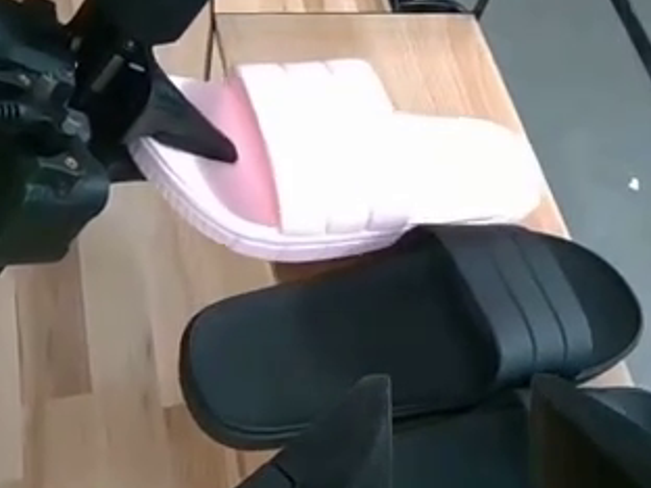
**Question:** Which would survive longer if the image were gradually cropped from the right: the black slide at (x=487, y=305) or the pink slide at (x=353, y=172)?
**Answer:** the pink slide

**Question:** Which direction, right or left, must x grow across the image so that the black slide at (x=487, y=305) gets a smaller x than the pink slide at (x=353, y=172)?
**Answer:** left

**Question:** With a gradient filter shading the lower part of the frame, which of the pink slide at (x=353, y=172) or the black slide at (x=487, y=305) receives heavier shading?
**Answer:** the black slide

